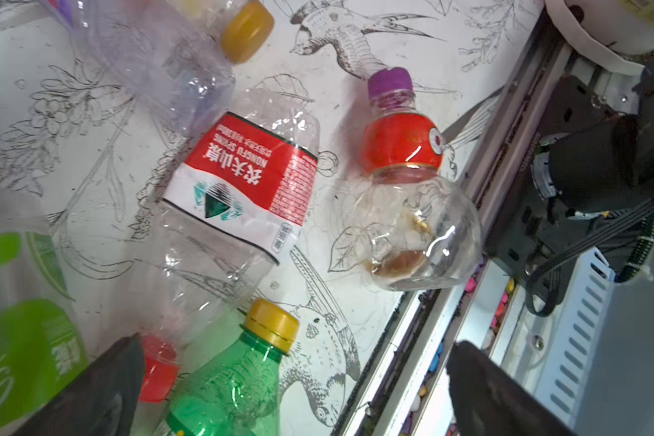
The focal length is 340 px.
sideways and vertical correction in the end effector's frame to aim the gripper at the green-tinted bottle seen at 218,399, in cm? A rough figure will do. left 4cm and down 8cm
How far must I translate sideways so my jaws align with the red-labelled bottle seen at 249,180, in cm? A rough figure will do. left 3cm
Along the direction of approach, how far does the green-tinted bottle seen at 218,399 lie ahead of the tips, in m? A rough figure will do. 0.04m
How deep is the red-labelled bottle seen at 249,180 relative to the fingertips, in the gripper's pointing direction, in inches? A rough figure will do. 4in
